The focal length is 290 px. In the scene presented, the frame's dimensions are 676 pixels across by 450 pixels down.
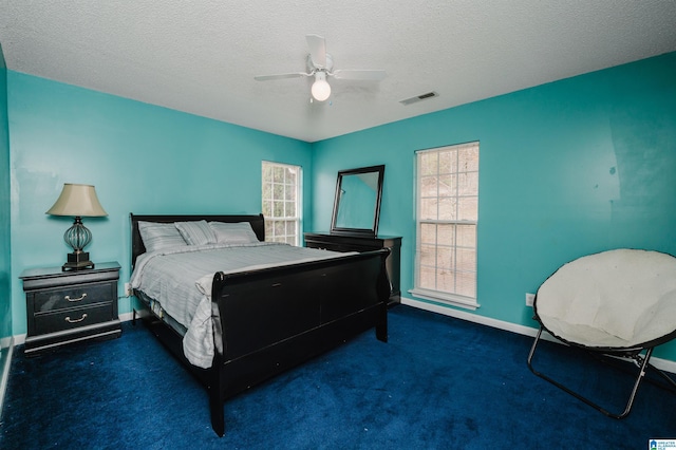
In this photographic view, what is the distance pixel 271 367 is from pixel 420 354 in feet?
4.38

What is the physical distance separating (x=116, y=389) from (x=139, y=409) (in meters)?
0.37

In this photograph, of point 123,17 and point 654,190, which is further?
point 654,190

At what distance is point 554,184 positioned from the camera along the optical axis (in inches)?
110

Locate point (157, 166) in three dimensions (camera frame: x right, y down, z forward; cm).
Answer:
(-214, -70, 347)

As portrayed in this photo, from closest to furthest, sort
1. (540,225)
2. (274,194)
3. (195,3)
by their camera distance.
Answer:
(195,3) → (540,225) → (274,194)

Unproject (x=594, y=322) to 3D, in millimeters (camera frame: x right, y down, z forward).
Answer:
(1957, 746, 2229)

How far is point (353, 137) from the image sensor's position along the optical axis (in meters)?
4.57

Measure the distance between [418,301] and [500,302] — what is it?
98cm

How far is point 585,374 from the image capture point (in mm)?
2252

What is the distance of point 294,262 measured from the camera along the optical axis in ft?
6.79

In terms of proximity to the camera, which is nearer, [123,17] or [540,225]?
[123,17]

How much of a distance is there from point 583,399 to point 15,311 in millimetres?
4657

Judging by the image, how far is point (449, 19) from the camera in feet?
6.19

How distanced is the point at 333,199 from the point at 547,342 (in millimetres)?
3338

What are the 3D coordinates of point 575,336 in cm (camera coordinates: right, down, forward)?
(166, 78, 205)

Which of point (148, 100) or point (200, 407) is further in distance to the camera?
point (148, 100)

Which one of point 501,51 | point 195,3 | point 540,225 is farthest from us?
point 540,225

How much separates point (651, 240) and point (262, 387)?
3.26 meters

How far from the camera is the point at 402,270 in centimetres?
399

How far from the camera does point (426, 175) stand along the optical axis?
3.83 meters

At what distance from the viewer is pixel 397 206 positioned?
4.04 metres

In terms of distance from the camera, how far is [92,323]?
271 centimetres
